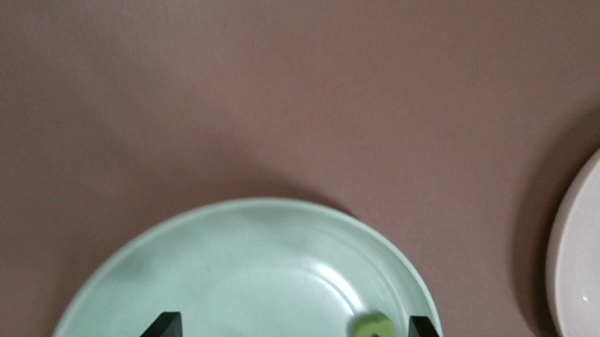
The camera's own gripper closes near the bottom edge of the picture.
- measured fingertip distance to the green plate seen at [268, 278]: 4.6 cm.
